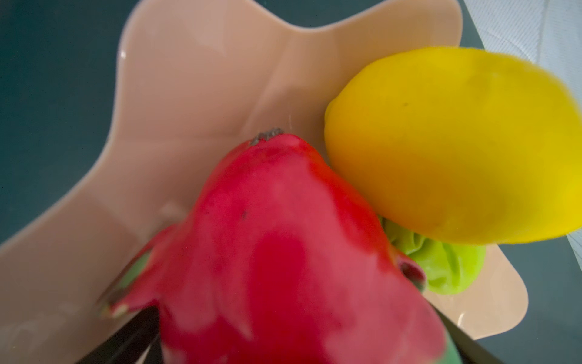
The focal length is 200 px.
Now find how far the yellow lemon at (456,141) is from the spot at (423,85). Round it. Use a full sentence.
Measured in 3D, the distance from the spot at (423,85) to the yellow lemon at (456,141) is 0.02 meters.
Estimate the camera's range to the yellow lemon at (456,141). Round it. Use a full sentence.
The yellow lemon at (456,141) has a depth from the camera of 0.06 meters.
Is the camera more than 0.13 meters away from the spot at (433,125)? True or false?
false
